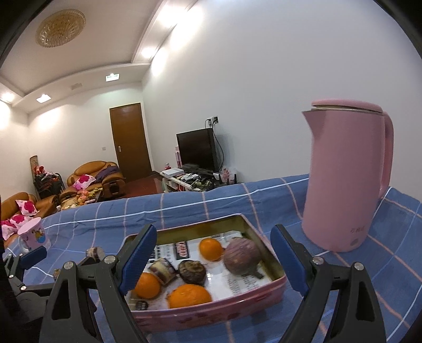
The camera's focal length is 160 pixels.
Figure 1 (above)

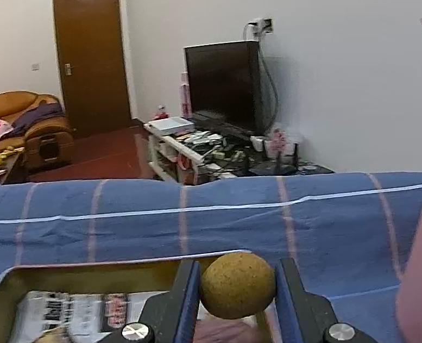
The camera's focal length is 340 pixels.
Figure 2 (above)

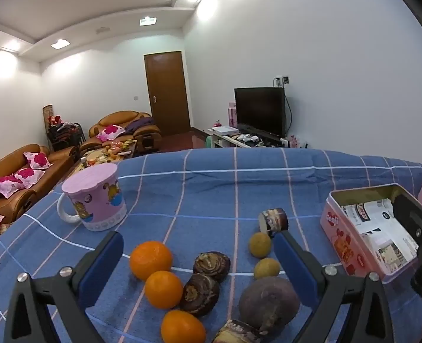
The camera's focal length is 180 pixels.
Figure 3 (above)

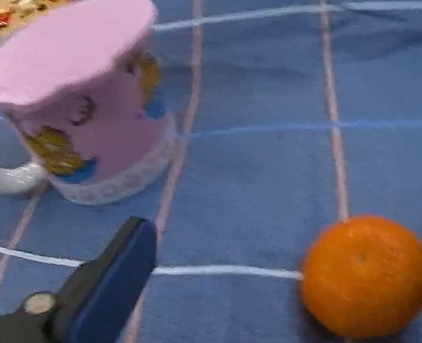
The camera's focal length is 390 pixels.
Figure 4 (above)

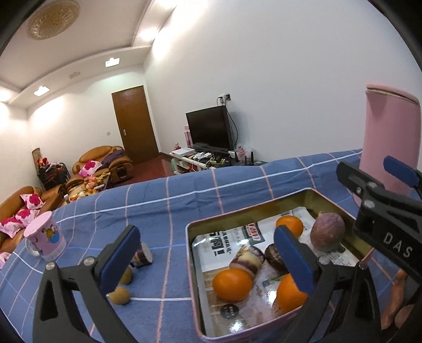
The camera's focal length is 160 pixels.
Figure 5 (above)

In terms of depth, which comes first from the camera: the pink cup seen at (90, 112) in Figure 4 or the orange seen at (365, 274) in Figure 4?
the orange

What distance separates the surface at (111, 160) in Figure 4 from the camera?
19.1 centimetres

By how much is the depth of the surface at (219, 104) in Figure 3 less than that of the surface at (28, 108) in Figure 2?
60.0 centimetres

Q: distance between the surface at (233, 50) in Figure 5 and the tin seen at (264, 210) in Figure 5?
155.0 centimetres

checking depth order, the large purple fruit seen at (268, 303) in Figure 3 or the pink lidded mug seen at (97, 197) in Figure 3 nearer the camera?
the large purple fruit

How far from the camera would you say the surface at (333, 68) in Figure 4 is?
23.3 centimetres

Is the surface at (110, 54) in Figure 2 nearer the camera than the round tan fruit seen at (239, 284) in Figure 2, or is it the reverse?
the round tan fruit seen at (239, 284) in Figure 2

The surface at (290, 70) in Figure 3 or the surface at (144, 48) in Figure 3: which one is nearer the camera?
the surface at (290, 70) in Figure 3

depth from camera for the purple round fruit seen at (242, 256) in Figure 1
17.3 centimetres

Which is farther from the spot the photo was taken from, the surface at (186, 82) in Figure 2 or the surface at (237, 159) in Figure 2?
the surface at (186, 82) in Figure 2

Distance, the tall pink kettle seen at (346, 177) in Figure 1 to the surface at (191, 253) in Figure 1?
25.3 centimetres

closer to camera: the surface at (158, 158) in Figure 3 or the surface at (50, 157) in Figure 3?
the surface at (158, 158) in Figure 3

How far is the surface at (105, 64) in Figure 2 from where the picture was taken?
411.3 centimetres

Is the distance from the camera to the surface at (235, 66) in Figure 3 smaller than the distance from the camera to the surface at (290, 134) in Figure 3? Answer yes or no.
no

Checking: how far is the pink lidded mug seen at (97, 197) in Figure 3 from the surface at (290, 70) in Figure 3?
169.1 centimetres

